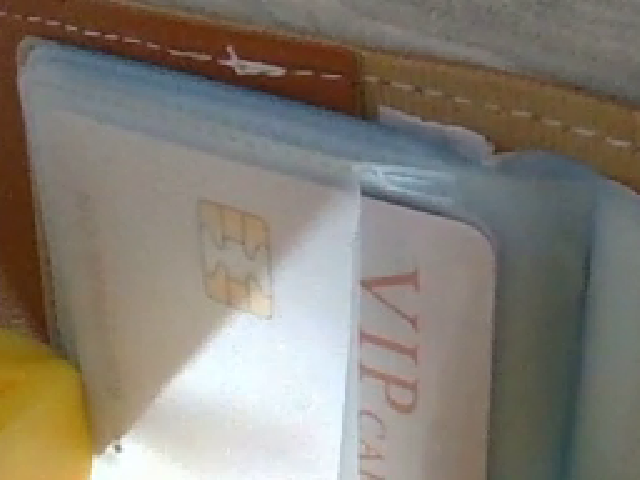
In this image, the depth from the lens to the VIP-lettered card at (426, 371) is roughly 8.8 centimeters.
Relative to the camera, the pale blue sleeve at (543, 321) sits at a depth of 8.2 centimeters.
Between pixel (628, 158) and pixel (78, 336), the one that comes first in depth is pixel (628, 158).
